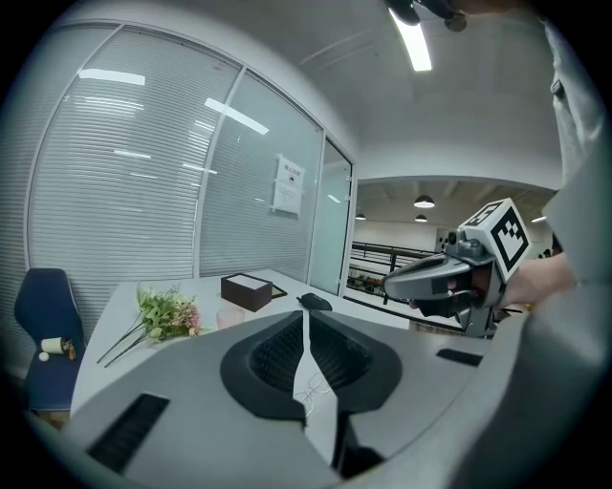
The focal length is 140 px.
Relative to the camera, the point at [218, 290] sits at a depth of 0.6 metres.
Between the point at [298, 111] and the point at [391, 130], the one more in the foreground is the point at [298, 111].
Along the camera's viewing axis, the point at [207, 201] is 0.8 metres out.
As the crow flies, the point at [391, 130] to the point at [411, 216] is 2.1 metres.
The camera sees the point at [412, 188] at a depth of 2.9 metres.
